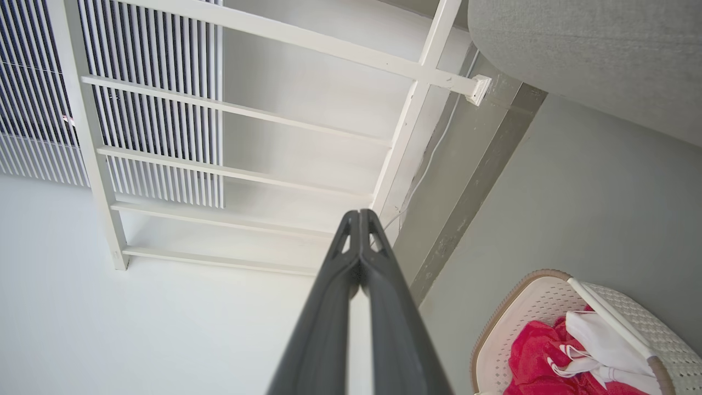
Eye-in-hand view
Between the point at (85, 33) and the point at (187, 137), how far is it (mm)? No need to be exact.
Roughly 332 mm
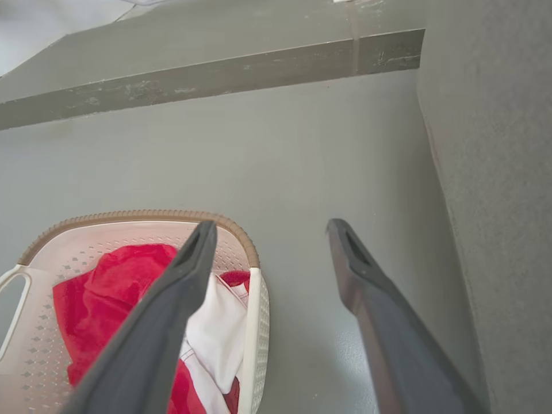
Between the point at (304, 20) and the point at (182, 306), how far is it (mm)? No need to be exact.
Roughly 573 mm
